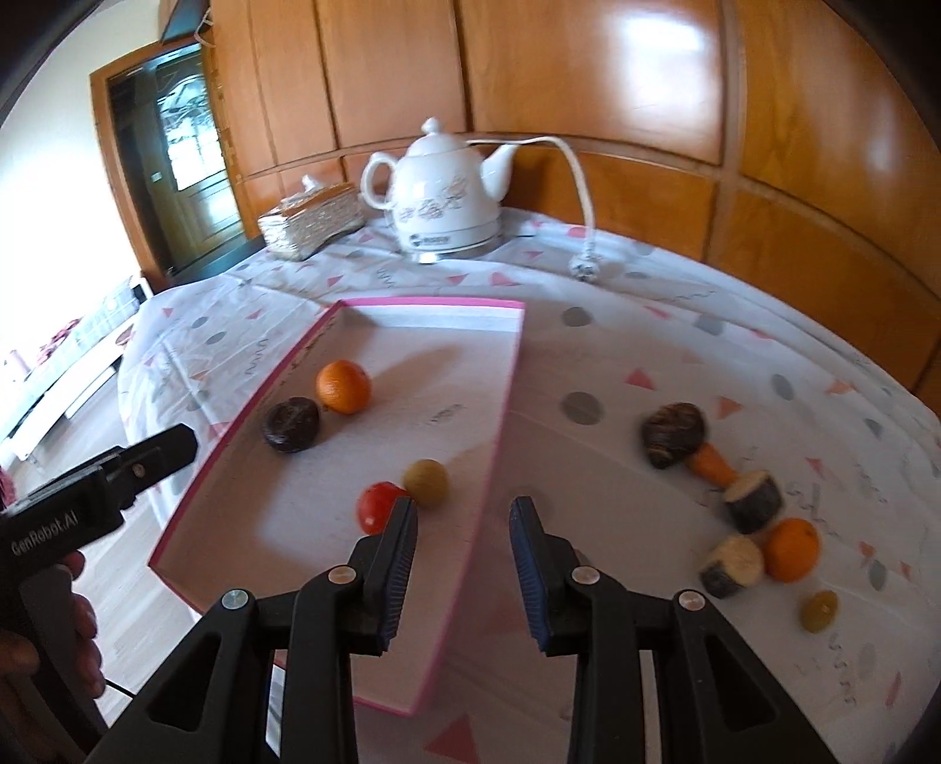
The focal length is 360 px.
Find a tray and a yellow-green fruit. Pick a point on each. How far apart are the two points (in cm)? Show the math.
Tray: at (263, 520), depth ~ 20.0 cm
Yellow-green fruit: at (426, 478), depth ~ 18.9 cm
Offset in the image plane ~ 11.4 cm
Depth offset = 20.0 - 18.9 = 1.1 cm
Total distance = sqrt(offset in the image plane**2 + depth offset**2) = sqrt(11.4**2 + 1.1**2) = 11.5 cm
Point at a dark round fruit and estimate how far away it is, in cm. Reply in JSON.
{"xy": [292, 422], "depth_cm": 22.8}
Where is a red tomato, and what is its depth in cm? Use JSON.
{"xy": [374, 508], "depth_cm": 17.5}
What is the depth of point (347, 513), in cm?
20.1
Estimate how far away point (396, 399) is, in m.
0.265
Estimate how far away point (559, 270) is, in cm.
39.5
